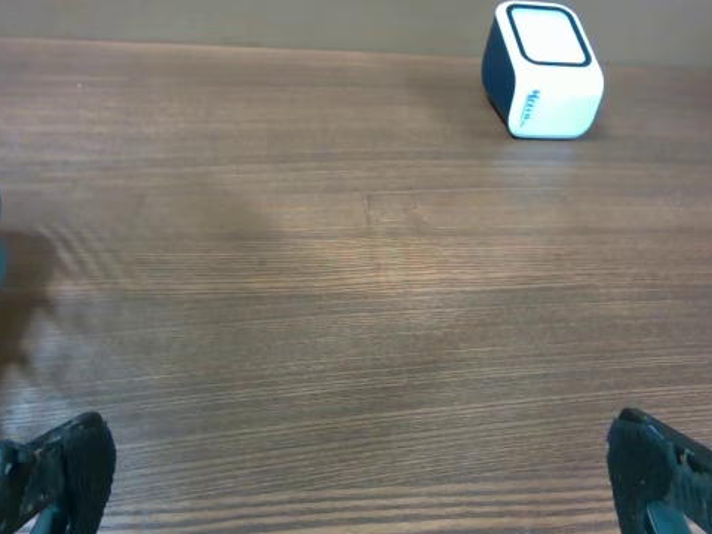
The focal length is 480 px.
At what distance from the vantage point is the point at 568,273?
0.332 meters

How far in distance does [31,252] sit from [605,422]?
0.352m

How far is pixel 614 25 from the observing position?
59.3cm

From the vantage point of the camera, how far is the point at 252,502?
0.692ft

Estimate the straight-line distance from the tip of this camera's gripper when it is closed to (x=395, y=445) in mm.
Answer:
150

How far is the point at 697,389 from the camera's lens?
0.273 meters

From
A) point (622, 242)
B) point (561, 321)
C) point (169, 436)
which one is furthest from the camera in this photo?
point (622, 242)

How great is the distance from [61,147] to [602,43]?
0.626 metres

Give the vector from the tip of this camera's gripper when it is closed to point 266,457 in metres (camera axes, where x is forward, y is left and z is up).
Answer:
(0.130, 0.043, -0.055)

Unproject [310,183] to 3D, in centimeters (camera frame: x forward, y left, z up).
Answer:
(38.1, 3.5, 6.6)

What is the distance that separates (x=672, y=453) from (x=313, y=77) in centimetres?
50.7

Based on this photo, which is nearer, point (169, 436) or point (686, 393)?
point (169, 436)

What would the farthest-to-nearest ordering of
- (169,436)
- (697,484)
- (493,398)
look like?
(493,398) → (169,436) → (697,484)

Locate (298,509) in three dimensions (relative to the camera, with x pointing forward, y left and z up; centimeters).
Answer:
(21.0, 2.5, -10.6)

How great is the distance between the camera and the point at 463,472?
22.8 centimetres

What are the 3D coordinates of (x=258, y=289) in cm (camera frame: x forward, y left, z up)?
(29.8, 6.0, -1.4)

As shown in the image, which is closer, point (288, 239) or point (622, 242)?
point (288, 239)

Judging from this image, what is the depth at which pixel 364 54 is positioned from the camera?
0.568 meters

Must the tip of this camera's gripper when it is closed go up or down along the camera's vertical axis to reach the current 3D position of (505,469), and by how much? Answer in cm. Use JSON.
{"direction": "down", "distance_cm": 6.4}

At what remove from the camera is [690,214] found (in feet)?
1.304

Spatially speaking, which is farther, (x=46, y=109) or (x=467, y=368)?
(x=46, y=109)

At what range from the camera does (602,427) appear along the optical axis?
25.1cm

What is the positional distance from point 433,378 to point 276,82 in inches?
14.49

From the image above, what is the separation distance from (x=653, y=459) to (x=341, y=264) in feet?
0.822

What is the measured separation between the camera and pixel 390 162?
16.23 inches

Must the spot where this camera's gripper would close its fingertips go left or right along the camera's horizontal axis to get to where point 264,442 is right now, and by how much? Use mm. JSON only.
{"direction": "left", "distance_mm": 44}

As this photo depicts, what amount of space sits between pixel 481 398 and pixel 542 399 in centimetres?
3.4
